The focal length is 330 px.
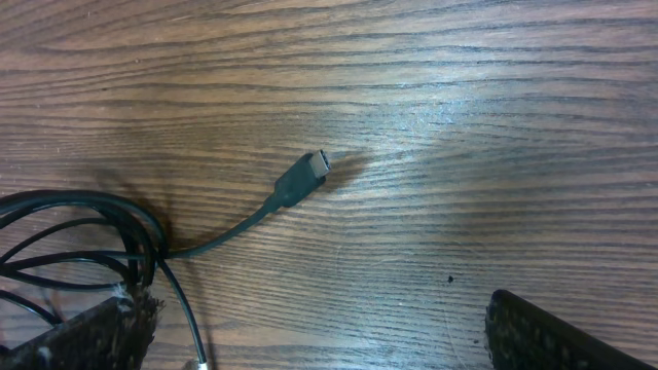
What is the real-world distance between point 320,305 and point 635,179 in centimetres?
13.7

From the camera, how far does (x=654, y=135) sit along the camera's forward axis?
0.382 feet

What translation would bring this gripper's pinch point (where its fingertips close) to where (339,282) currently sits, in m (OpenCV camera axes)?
(0.007, 0.012, 0.065)

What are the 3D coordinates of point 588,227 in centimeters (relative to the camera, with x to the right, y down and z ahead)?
(9.9, 1.7, 12.5)

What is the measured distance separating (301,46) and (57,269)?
0.222m

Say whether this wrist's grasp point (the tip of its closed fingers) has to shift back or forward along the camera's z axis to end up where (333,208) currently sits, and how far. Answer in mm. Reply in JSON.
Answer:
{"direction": "forward", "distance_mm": 63}

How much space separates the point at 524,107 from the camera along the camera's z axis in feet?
0.422

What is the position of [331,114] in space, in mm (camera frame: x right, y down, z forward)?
(3, -32, 154)

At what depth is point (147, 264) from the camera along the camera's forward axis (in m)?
0.186

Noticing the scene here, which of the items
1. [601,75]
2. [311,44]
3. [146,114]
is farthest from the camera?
[146,114]

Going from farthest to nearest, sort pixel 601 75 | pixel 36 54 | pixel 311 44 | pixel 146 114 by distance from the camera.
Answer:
pixel 36 54, pixel 146 114, pixel 311 44, pixel 601 75

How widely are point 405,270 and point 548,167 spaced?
0.071m

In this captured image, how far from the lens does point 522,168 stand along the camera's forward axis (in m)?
0.131

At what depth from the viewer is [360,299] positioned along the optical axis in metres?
0.157

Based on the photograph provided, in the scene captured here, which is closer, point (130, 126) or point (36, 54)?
point (130, 126)

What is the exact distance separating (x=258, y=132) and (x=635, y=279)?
0.545 ft

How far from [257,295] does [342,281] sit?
0.048m

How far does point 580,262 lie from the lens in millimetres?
127

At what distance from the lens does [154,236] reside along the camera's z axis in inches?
7.65

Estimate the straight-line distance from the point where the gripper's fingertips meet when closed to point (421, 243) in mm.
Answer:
66

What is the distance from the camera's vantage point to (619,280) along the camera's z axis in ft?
0.404

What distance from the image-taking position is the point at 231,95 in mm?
170

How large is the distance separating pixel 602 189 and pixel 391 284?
9.0 cm

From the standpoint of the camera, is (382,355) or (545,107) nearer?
(545,107)

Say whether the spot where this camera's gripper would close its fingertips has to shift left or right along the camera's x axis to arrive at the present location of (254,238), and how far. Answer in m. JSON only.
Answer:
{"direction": "left", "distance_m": 0.037}

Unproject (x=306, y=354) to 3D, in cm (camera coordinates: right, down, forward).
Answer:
(-1.0, 8.7, 16.8)

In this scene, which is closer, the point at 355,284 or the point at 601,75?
the point at 601,75
